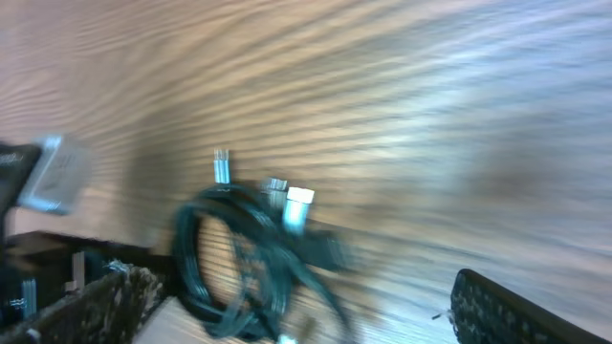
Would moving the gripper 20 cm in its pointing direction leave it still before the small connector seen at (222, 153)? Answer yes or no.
no
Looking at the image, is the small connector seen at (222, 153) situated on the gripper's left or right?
left
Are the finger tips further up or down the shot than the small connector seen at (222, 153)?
down
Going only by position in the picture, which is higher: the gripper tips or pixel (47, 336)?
the gripper tips
